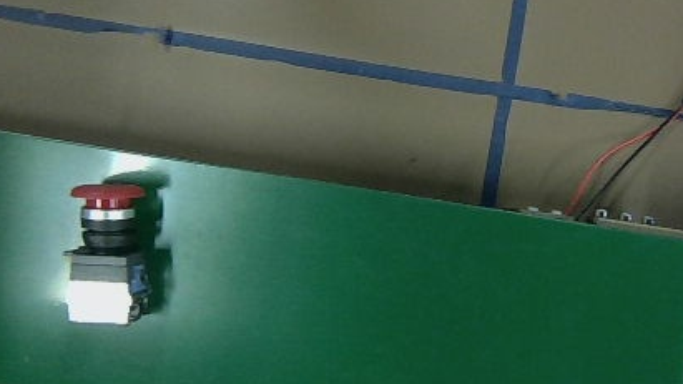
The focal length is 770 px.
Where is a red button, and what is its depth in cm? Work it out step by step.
Location: (102, 195)
Opposite edges: (73, 196), (142, 196)
Size in pixels = 142 - 73 = 69 px
Actual size: about 3.8 cm
Depth = focal length * actual size / size in pixels = 770 * 3.8 / 69 = 42.4 cm
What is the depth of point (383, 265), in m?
0.456
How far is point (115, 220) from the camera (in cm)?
43.8
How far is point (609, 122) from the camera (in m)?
0.527
